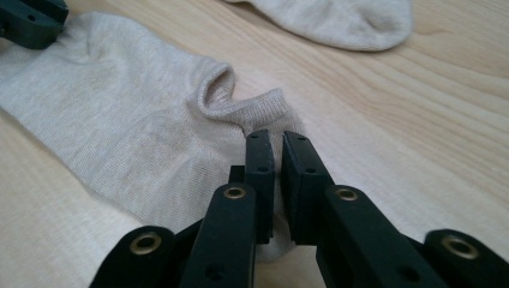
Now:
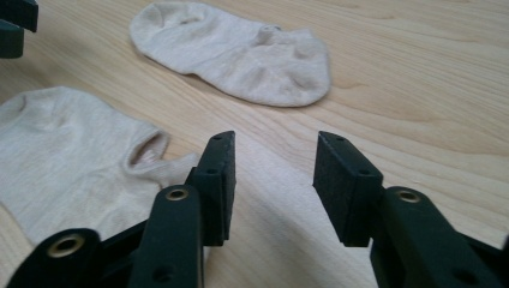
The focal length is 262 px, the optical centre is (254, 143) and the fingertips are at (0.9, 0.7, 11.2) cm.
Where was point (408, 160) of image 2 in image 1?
[503, 122]
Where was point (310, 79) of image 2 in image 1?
[389, 19]
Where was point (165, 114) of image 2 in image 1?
[212, 49]
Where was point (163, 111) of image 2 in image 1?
[210, 44]
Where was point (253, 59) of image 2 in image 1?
out of view
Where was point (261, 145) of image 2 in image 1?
[329, 93]
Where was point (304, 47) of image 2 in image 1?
out of view
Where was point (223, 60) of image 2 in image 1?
out of view
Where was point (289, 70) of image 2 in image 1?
[362, 6]
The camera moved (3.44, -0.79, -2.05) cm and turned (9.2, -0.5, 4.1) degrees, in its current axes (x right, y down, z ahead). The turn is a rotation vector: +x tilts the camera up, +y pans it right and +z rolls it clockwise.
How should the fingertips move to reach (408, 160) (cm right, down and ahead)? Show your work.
In image 1: (503, 122)
Lens distortion: small
With the camera's turn undone = (503, 122) rotated by (-9.2, 0.5, -4.1) degrees = (505, 146)
Shift in x = 505 - 408 = 97 px
Pixels from centre = 505 - 254 = 251 px
Depth = (focal length × move right - pixels from centre × move ahead) / shift = (262 × 3.44 - 251 × (-2.05)) / 97 = (901.28 - (-514.55)) / 97 = 1415.83 / 97 = 14.6 cm
Right of the camera = (x - centre x) × depth / focal length = (408 - 254) × 14.6 / 262 = 8.6 cm
Down from the camera = (y - centre y) × depth / focal length = (160 - 143) × 14.6 / 262 = 0.9 cm
From the fingertips = (right, down, depth) - fingertips = (8.6, 0.9, 14.6) - (0.9, 0.7, 11.2) = (7.7, 0.2, 3.4) cm
Is that point where the fingertips would close? no
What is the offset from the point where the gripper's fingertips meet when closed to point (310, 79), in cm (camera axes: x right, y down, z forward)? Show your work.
In image 1: (389, 19)
Lens distortion: small
With the camera's turn undone = (389, 19) rotated by (-9.2, 0.5, -4.1) degrees = (376, 58)
Shift in x = 376 - 310 = 66 px
Pixels from centre = 376 - 254 = 122 px
Depth = (focal length × move right - pixels from centre × move ahead) / shift = (262 × 3.44 - 122 × (-2.05)) / 66 = (901.28 - (-250.1)) / 66 = 1151.38 / 66 = 17.4 cm
Right of the camera = (x - centre x) × depth / focal length = (310 - 254) × 17.4 / 262 = 3.7 cm
Down from the camera = (y - centre y) × depth / focal length = (79 - 143) × 17.4 / 262 = -4.3 cm
From the fingertips = (right, down, depth) - fingertips = (3.7, -4.3, 17.4) - (0.9, 0.7, 11.2) = (2.8, -5.0, 6.2) cm
Is that point where the fingertips would close? no
